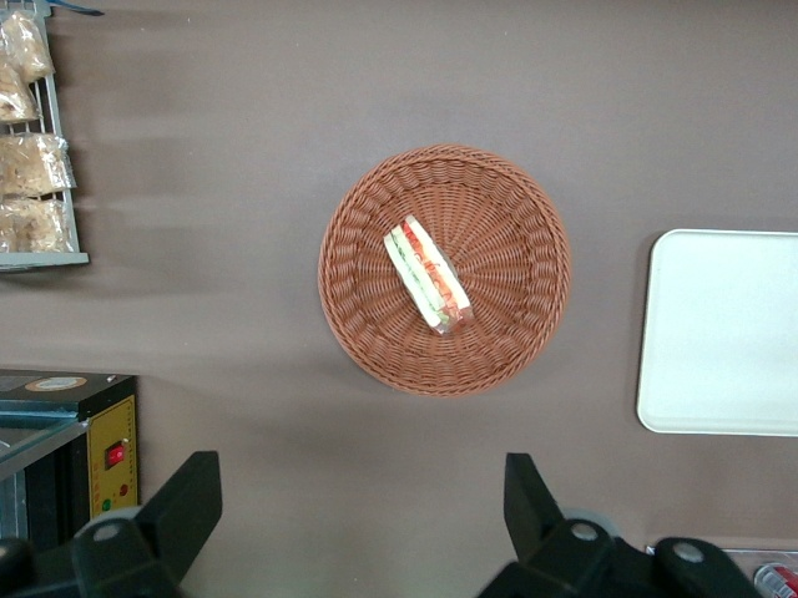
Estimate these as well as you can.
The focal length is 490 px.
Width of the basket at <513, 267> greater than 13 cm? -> yes
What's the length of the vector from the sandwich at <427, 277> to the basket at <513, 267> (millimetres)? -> Roughly 138 mm.
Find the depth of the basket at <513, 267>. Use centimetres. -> 60.2 cm, roughly.
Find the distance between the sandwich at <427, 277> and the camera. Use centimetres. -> It's 52.2 cm away.
